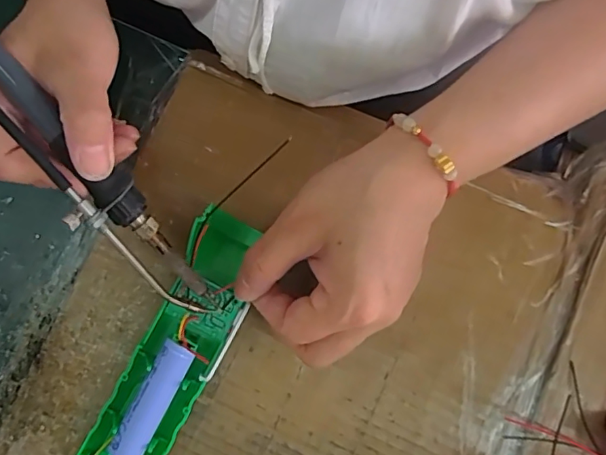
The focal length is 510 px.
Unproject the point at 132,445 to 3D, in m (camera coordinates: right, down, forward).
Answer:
(-0.085, 0.108, 0.247)

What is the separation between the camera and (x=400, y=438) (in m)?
0.298

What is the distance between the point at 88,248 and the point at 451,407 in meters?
0.226

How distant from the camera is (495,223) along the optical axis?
0.327 metres

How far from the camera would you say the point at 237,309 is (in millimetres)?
272

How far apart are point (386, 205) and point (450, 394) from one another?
0.444 ft

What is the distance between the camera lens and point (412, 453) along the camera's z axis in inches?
11.72

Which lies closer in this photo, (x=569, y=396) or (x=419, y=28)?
(x=419, y=28)

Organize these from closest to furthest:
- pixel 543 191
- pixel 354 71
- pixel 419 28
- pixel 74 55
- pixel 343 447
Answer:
pixel 74 55 < pixel 419 28 < pixel 354 71 < pixel 343 447 < pixel 543 191

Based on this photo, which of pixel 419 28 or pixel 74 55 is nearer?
pixel 74 55

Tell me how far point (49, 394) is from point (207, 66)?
0.215 meters

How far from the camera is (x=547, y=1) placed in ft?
0.816

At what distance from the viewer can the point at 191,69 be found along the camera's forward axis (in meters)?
0.310

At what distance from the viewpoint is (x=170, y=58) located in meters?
0.313

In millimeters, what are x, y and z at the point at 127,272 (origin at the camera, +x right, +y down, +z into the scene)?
(-103, 26, 287)

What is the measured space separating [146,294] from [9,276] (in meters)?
0.083

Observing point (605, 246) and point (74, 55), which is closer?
point (74, 55)

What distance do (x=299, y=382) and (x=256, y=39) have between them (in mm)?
188

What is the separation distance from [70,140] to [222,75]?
12.6 cm

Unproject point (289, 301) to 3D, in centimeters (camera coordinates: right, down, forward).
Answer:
(-0.8, 3.6, 25.3)

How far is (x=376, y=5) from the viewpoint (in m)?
0.225

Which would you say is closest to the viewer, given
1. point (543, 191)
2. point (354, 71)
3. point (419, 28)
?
point (419, 28)

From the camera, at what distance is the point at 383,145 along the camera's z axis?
0.235 metres
